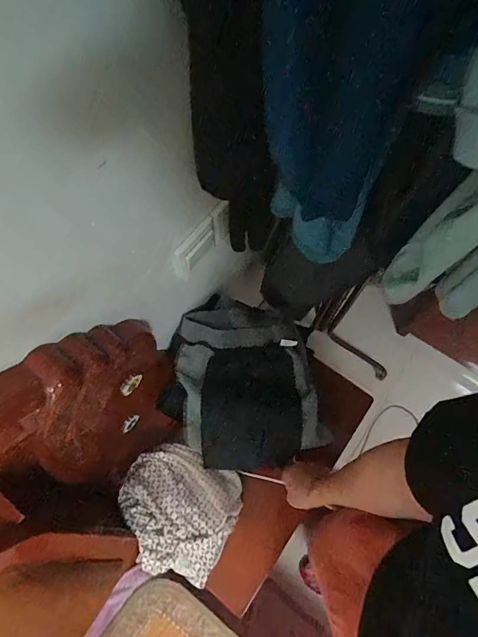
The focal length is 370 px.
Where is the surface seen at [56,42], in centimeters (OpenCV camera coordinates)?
(-19.8, -30.0, 40.3)

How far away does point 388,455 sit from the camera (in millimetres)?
427

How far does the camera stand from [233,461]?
694 millimetres

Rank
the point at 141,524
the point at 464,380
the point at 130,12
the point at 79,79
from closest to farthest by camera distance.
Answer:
the point at 130,12 → the point at 79,79 → the point at 141,524 → the point at 464,380

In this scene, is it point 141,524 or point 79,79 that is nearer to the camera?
point 79,79

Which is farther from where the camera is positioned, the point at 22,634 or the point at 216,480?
the point at 216,480

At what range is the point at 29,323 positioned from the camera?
27.91 inches

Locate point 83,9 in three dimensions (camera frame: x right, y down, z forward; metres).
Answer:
(-0.151, -0.301, 0.360)

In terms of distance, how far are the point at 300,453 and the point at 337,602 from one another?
9.43 inches

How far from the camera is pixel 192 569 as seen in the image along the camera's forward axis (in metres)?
0.670

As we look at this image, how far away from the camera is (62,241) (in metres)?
0.641

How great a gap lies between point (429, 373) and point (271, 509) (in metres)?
0.994

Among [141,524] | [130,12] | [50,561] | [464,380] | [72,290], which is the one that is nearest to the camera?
[130,12]

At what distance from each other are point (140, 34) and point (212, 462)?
2.097 feet

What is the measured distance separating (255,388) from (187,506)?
0.238m

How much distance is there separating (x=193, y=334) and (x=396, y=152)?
1.609 ft

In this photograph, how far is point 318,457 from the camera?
0.698 meters

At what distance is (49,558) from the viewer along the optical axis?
0.488 meters

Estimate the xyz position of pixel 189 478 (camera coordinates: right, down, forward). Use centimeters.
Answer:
(-9.1, 29.0, 67.4)

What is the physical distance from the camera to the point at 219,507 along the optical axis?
65.7 cm

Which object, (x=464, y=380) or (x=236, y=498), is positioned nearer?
(x=236, y=498)

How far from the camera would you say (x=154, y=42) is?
351 millimetres

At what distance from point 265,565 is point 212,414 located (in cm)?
29.4
